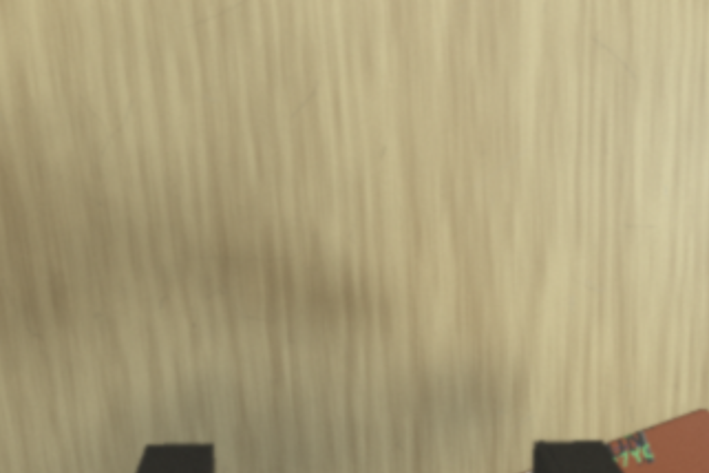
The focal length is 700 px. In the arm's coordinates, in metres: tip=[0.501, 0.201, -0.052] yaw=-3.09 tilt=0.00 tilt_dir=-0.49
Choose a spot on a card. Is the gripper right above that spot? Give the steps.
Card: at (659, 469)
Spot straight below the gripper: (358, 350)
Offset right in the image ≈ 0.080 m
Offset up in the image ≈ -0.035 m
Image right, in the arm's axes = (cos(yaw), sin(yaw)) = (cos(-3.09), sin(-3.09)) = (-0.999, -0.052)
Image up, in the arm's axes = (-sin(yaw), cos(yaw)) = (0.052, -0.999)
Move = offset right · image right + offset up · image up = 0.080 · (-0.999, -0.052) + (-0.035) · (0.052, -0.999) = (-0.082, 0.031) m
Goal = tip + move = (0.501, 0.201) + (-0.082, 0.031) = (0.419, 0.232) m
Length of the move = √((-0.082)² + 0.031²) = 0.088 m
Lined up (within 0.02 m)? 0.088 ≥ 0.02, so no
